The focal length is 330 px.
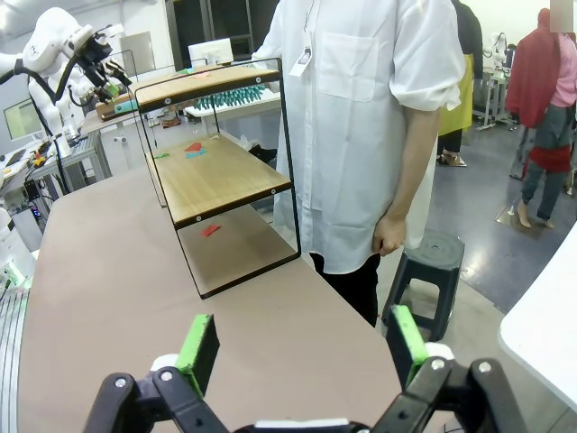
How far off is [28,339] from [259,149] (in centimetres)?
204.2

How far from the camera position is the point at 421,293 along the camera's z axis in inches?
59.82

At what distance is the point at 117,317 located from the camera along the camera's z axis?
52.2 cm

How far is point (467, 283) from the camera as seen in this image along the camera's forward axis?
1536 millimetres

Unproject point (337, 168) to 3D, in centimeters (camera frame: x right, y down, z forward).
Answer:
(10.2, -11.9, 67.0)

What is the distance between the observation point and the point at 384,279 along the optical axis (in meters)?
1.695

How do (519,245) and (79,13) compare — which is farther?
(79,13)

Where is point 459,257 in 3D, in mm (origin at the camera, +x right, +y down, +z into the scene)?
(690, 132, 1189)

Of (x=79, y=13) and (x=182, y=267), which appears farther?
(x=79, y=13)

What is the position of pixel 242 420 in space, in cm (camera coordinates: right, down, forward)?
(-6.0, 24.9, 35.9)

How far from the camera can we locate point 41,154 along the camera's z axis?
216.3 centimetres

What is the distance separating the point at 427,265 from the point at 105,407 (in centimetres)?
126.7

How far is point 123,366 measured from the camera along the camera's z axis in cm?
43.1

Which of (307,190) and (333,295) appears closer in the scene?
(333,295)

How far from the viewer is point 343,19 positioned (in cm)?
53.1

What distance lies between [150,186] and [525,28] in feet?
16.292

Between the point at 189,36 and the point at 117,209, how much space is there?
21.607 ft

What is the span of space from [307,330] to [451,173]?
2608 millimetres

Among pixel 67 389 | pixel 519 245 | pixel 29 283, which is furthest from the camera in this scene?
pixel 519 245

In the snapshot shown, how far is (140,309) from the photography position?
535 mm

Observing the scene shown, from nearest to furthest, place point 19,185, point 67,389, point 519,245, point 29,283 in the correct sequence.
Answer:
point 67,389, point 29,283, point 519,245, point 19,185

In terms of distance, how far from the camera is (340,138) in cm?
63.7

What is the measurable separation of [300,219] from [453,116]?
2587 millimetres
